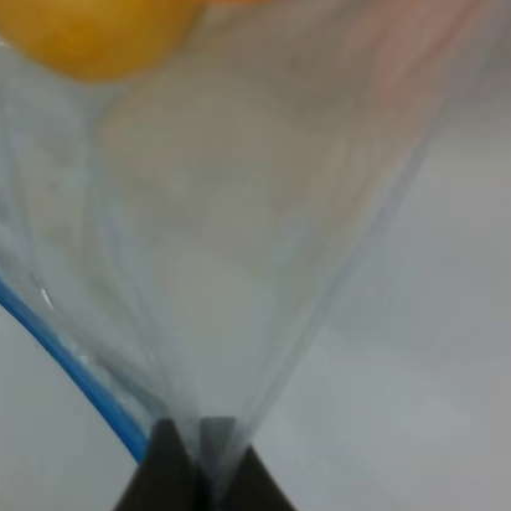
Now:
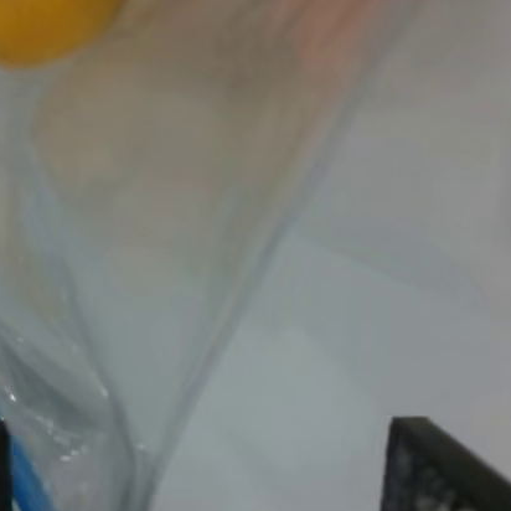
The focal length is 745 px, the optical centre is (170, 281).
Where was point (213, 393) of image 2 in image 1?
[292, 403]
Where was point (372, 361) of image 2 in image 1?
[460, 371]
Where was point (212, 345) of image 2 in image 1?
[290, 355]
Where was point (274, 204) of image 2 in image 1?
[354, 212]
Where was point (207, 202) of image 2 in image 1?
[284, 212]
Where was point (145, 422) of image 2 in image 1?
hidden
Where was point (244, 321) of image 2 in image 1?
[324, 331]
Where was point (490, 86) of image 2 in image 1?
out of view
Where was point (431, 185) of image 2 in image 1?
out of view
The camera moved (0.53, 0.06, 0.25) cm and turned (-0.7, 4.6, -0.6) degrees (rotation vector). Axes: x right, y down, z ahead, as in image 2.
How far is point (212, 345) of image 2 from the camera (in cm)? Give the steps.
In image 1: (290, 355)
Lens distortion: small
With the camera's turn undone = (290, 355) rotated by (0.7, -4.6, 0.6) degrees = (228, 346)
Shift in x = 228 - 212 = 16 px
Pixels from centre = 228 - 170 = 58 px
Depth = (focal length * move right - pixels from centre * move ahead) / shift = (745 * 0.53 - 58 * 0.25) / 16 = (394.85 - 14.5) / 16 = 380.35 / 16 = 23.8 cm
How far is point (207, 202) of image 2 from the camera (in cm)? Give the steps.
In image 1: (284, 212)
Lens distortion: small
With the camera's turn undone = (284, 212) rotated by (0.7, -4.6, 0.6) degrees = (224, 204)
Shift in x = 224 - 207 = 17 px
Pixels from centre = 224 - 170 = 54 px
Depth = (focal length * move right - pixels from centre * move ahead) / shift = (745 * 0.53 - 54 * 0.25) / 17 = (394.85 - 13.5) / 17 = 381.35 / 17 = 22.4 cm
